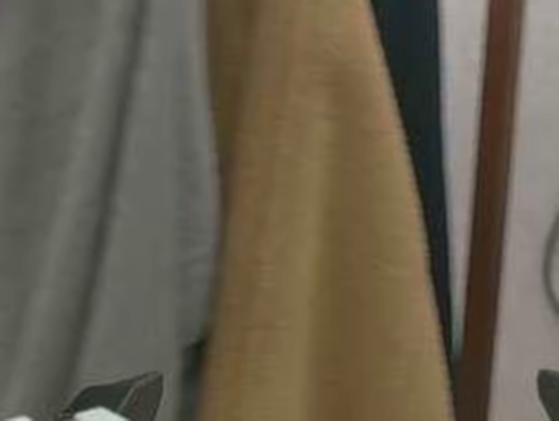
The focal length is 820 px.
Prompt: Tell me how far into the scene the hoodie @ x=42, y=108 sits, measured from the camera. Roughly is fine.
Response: Looks like 0.43 m.

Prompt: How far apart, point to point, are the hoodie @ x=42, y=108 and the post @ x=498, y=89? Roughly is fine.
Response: Roughly 0.68 m in a straight line.

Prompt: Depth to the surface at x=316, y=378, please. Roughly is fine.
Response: Roughly 0.42 m.

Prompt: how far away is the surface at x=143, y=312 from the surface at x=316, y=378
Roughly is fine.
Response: Close to 0.10 m.

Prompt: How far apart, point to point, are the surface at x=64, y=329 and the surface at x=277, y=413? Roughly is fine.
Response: About 0.11 m, straight-line.

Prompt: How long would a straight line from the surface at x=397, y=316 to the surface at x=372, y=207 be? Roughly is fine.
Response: Around 0.06 m, point to point.

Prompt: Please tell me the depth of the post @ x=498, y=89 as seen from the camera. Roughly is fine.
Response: About 0.98 m from the camera.

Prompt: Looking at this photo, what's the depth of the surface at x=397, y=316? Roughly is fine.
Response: It's roughly 0.43 m from the lens.

